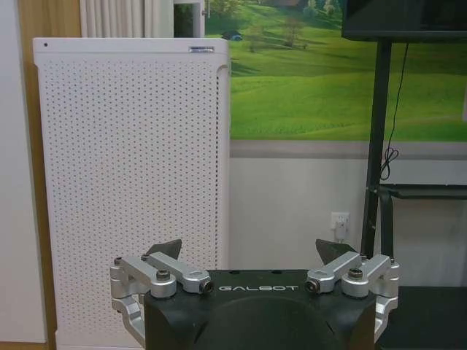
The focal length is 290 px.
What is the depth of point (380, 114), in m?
1.168
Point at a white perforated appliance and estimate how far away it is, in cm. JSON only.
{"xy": [135, 109], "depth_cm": 82.5}
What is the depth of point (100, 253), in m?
0.896
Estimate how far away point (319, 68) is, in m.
1.285
